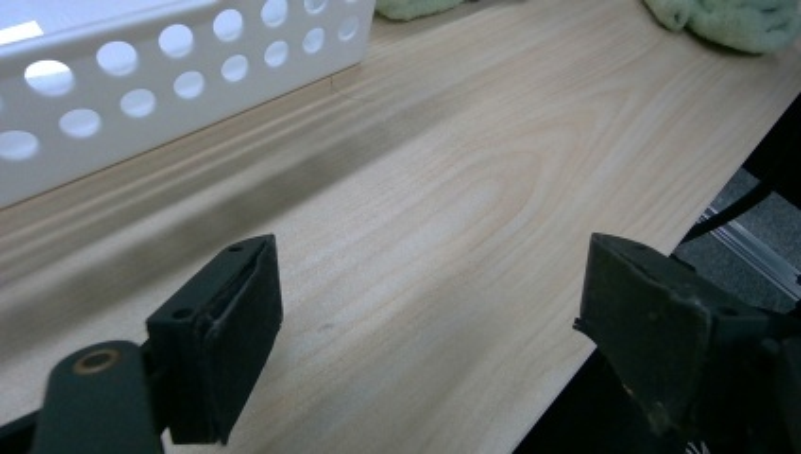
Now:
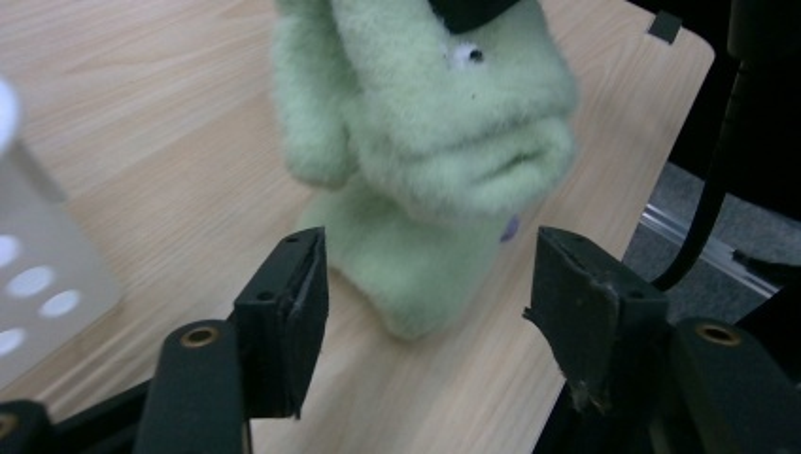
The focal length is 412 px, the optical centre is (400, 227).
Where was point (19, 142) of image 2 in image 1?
out of view
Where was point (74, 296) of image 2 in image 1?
[354, 27]
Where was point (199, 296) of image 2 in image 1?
[415, 75]
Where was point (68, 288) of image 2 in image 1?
[357, 15]
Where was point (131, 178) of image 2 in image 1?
out of view
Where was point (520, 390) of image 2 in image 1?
[670, 200]
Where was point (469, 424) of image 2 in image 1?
[629, 210]
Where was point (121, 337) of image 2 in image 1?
[361, 86]
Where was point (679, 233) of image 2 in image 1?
[741, 245]
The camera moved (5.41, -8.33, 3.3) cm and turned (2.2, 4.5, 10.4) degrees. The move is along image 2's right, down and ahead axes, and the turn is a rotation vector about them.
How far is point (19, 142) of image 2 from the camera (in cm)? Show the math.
In image 1: out of view, so can't triangulate
Depth by eye ≈ 8.0 cm
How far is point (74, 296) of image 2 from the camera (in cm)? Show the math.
In image 1: (354, 27)
Lens distortion: small
Corrected for the turn = (354, 27) rotated by (-2.2, -4.5, -10.4) degrees = (288, 58)
Disparity in y = 58 − 296 = -238 px
Pixels from centre = 58 − 227 = -169 px
Depth = (focal length × move down − pixels from centre × move ahead) / disparity = (412 × (-8.33) − (-169) × 3.3) / (-238) = (-3431.96 − (-557.7)) / (-238) = -2874.26 / (-238) = 12.1 cm
